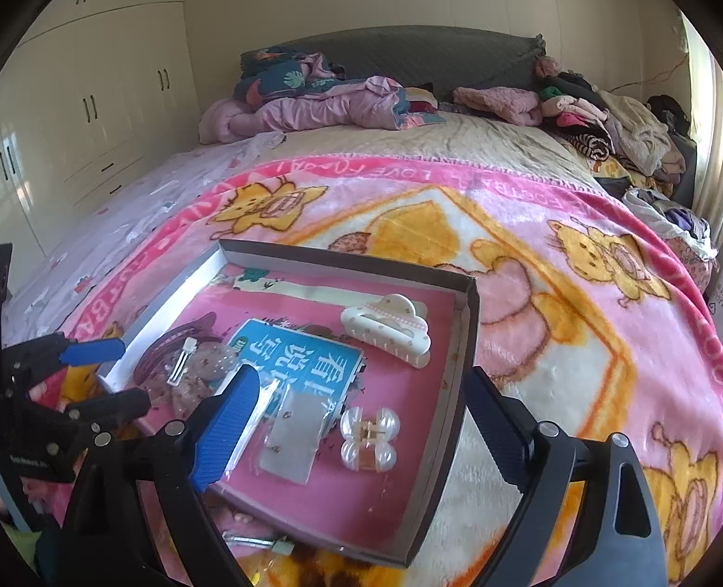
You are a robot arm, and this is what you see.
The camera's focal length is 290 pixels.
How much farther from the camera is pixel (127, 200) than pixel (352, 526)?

Pixel (127, 200) is 64.1 cm farther back.

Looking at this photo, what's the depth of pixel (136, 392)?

It's about 11.2 cm away.

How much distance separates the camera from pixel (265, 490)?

It's roughly 15.2 cm from the lens.

